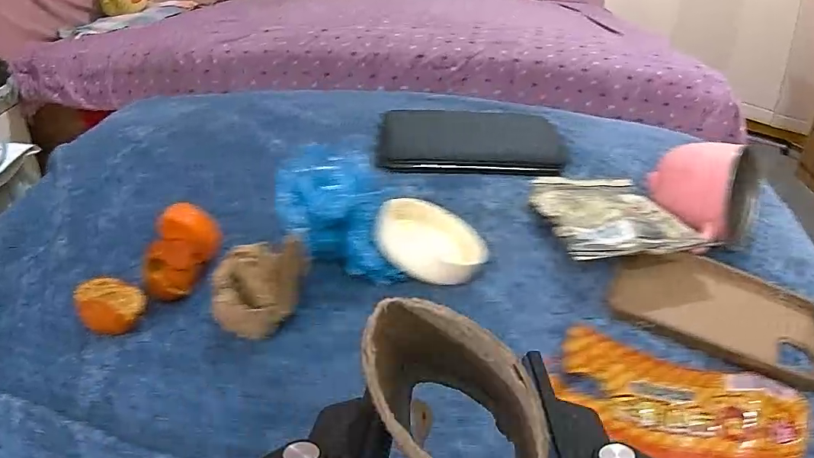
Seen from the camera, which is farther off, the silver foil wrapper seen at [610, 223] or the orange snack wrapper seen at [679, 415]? silver foil wrapper
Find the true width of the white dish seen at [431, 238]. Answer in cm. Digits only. 6.2
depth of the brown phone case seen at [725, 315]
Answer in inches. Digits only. 9.9
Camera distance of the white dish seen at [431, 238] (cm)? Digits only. 25.9
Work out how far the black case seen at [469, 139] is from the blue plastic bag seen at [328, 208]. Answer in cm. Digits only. 17.4
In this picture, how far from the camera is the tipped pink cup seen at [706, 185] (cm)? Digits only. 28.6
